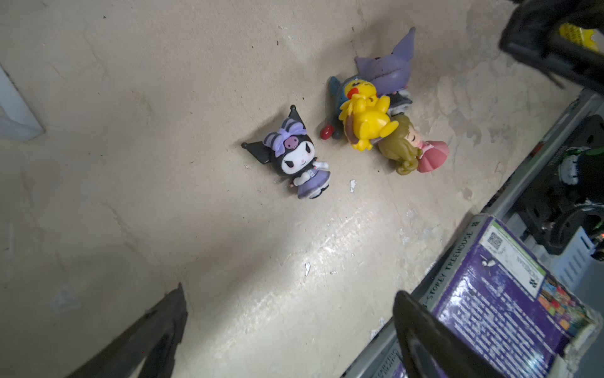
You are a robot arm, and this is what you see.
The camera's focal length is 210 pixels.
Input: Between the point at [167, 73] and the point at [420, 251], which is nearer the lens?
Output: the point at [167, 73]
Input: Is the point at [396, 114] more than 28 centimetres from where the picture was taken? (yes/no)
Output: no
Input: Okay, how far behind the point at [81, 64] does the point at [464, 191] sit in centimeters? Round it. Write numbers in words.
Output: seven centimetres
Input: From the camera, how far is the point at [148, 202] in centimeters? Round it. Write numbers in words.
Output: sixteen centimetres
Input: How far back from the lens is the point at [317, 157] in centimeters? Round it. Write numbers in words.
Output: nineteen centimetres
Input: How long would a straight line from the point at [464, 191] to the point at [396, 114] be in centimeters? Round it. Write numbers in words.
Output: twelve centimetres
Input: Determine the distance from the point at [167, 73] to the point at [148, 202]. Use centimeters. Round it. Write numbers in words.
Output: ten centimetres
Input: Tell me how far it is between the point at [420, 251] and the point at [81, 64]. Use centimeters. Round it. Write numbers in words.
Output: thirty-two centimetres
